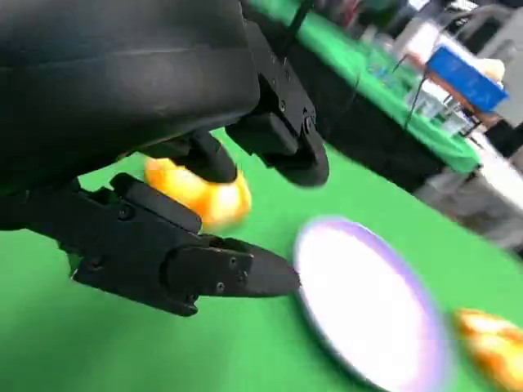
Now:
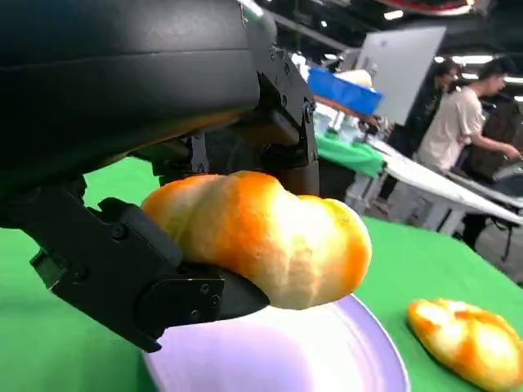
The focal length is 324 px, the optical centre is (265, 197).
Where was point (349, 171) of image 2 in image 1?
[439, 162]
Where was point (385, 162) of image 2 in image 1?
[479, 165]
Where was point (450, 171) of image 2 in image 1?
out of view
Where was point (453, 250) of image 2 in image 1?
[514, 272]
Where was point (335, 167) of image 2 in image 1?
[428, 155]
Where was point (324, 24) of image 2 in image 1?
out of view
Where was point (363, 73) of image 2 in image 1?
[496, 64]
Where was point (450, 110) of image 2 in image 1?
out of view
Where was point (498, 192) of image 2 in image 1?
out of view
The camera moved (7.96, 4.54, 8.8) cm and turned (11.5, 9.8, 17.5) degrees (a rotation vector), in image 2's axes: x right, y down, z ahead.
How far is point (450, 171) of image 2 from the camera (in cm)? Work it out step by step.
Same point in image 1: out of view, so can't triangulate
Depth by eye ≈ 266.3 cm
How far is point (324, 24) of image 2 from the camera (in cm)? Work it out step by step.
Same point in image 1: out of view, so can't triangulate
Depth by eye ≈ 455.8 cm
